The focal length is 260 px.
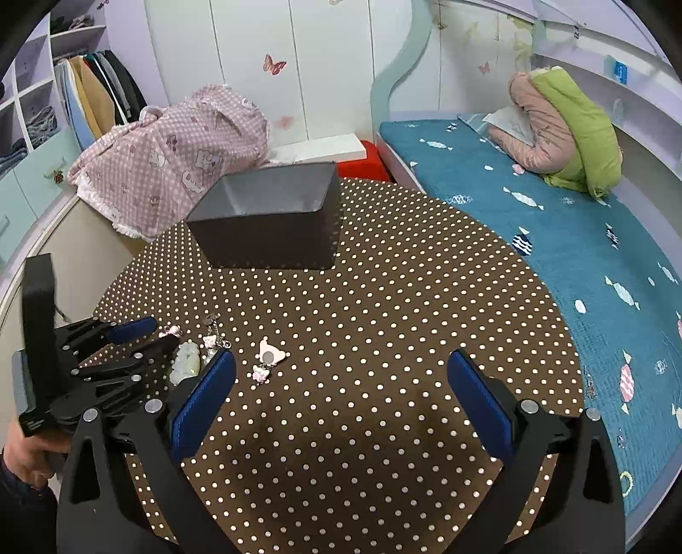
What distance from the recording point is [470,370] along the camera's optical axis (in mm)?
90

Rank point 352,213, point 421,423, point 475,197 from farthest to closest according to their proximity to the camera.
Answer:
point 475,197
point 352,213
point 421,423

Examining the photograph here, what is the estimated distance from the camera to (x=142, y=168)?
60.7cm

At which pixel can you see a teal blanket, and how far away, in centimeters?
(554, 264), 55.7 centimeters

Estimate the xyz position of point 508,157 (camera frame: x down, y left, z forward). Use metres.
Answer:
(-0.586, -0.814, 0.990)

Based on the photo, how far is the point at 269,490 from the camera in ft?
0.417

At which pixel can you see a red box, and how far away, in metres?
(370, 164), 1.175 metres

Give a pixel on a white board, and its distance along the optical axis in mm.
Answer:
(320, 149), 1233 mm

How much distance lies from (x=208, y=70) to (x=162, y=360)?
147.7 centimetres

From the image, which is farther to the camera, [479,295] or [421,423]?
[479,295]

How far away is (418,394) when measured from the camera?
0.164 meters

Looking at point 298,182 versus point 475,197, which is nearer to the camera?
point 298,182

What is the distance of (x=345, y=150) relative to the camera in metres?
1.189

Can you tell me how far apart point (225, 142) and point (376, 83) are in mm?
865

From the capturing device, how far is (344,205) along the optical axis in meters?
0.319

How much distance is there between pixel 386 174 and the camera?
1239 millimetres

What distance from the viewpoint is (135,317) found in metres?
0.237

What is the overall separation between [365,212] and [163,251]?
0.938 ft

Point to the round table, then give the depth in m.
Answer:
[384,324], 0.206 m

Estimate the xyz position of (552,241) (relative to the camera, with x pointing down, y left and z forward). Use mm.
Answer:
(-111, -655, 613)

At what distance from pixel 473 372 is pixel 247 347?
175mm
